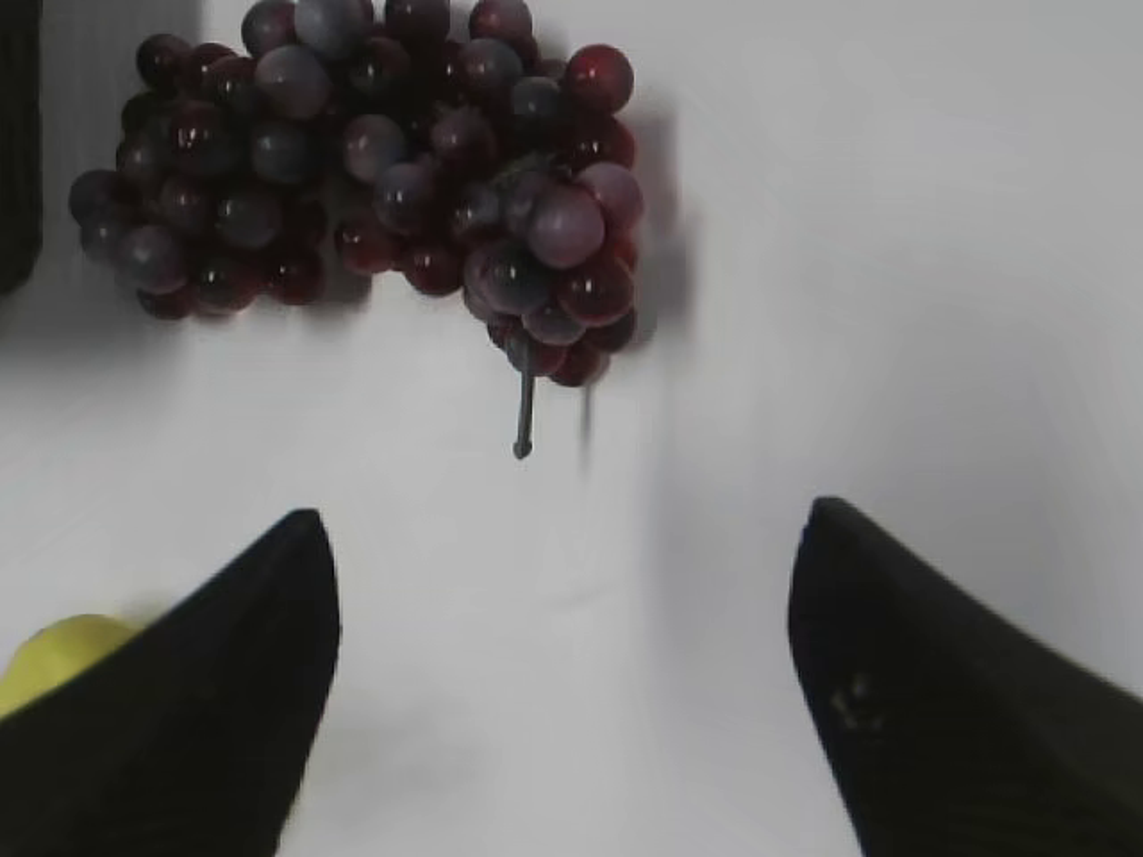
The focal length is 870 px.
Can you tell whether the grape is broader than 1.6 inches? Answer yes or no.

no

What's the distance to the grape from the camera position in inches? Number only.

9.0

